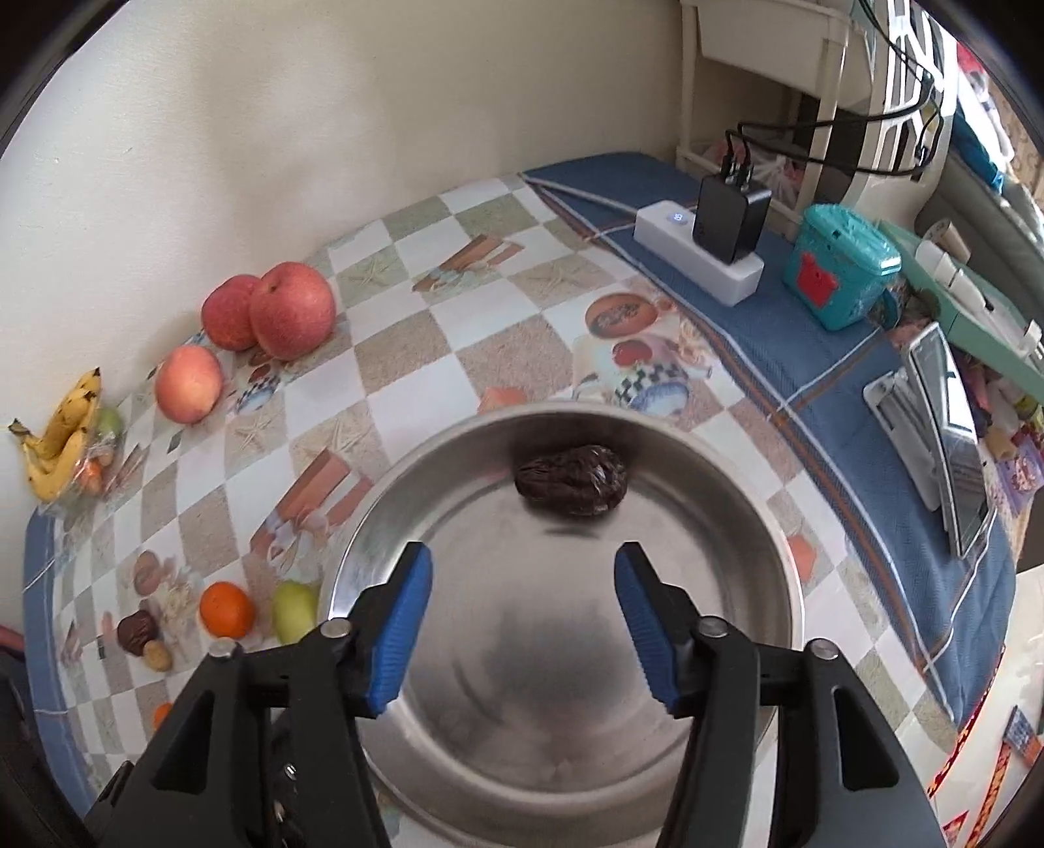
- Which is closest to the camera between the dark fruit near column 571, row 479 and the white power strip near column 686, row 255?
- The dark fruit
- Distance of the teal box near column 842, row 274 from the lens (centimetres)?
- 20.8 cm
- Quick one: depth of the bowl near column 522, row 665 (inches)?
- 7.0 in
